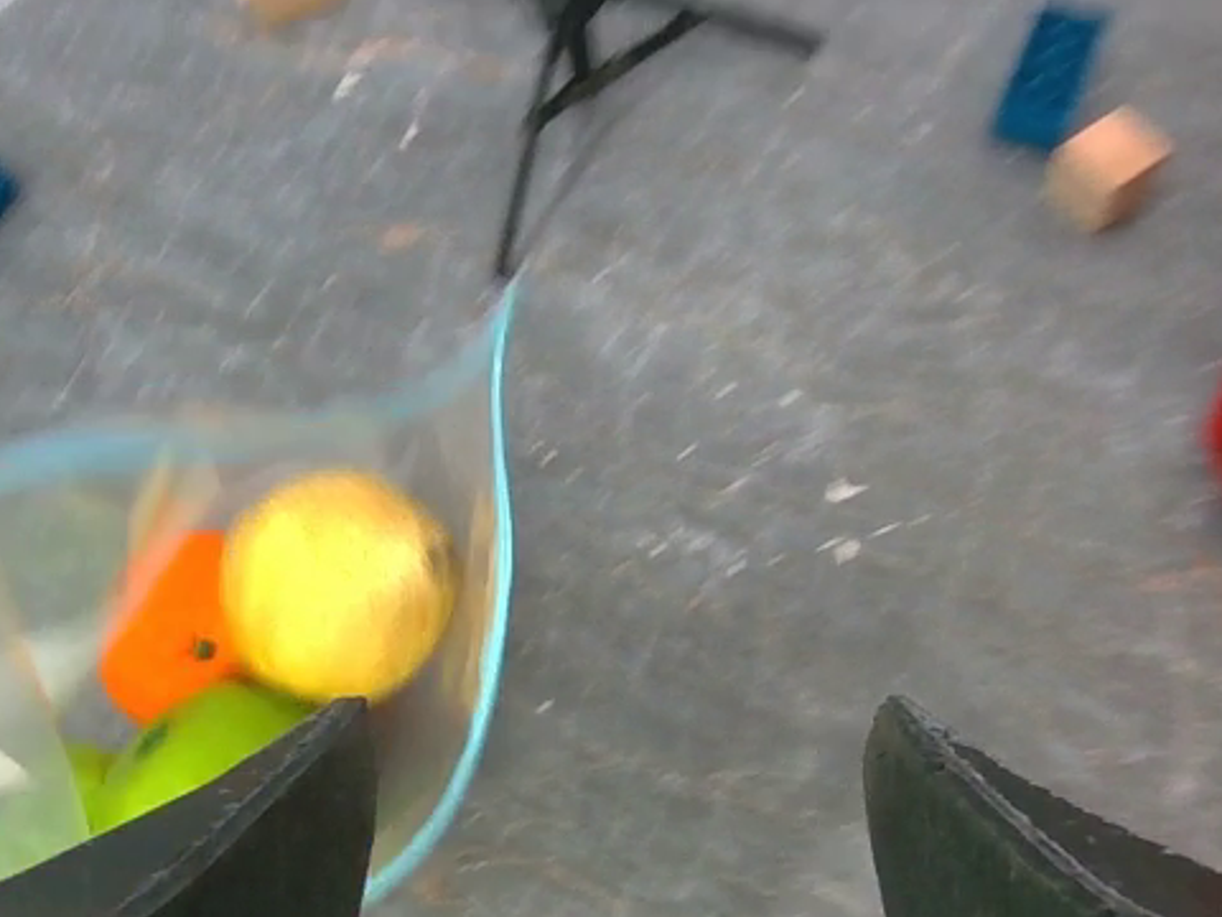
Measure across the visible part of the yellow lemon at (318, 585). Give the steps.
True span ≈ 6.8 cm
Opposite edges: (220, 585), (454, 585)
Span in the image = 454 - 220 = 234 px
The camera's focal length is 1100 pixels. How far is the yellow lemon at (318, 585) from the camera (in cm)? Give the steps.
Depth = focal length * true span / span in the image = 1100 * 6.8 / 234 = 32.0 cm
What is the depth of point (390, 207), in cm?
50.0
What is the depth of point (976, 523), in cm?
42.2
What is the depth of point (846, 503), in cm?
43.0
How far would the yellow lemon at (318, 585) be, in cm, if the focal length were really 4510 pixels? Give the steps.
Depth = focal length * true span / span in the image = 4510 * 6.8 / 234 = 131.1 cm
